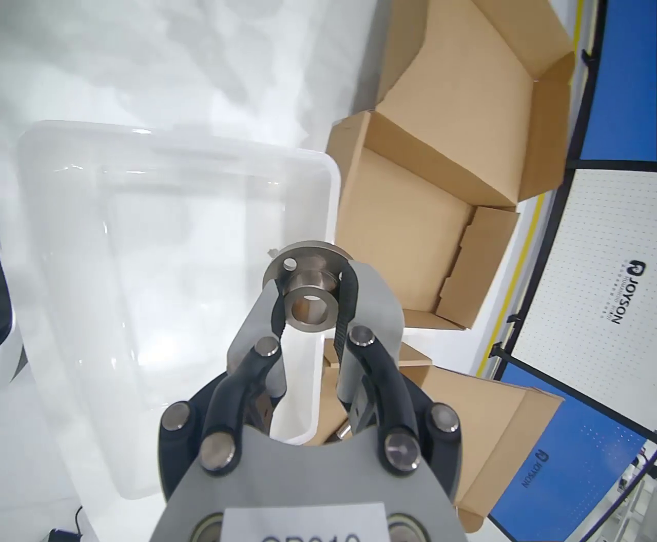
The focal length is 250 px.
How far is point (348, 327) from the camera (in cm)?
8.9
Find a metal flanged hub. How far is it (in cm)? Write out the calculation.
Location: (309, 268)
Endpoints: (293, 326), (313, 241)
Apparent span = sqrt((313 - 293)^2 + (326 - 241)^2) = 87 px
Actual span ≈ 4.4 cm
Depth = focal length * actual span / apparent span = 250 * 4.4 / 87 = 12.6 cm
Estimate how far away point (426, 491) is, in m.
0.049
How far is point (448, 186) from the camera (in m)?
0.362
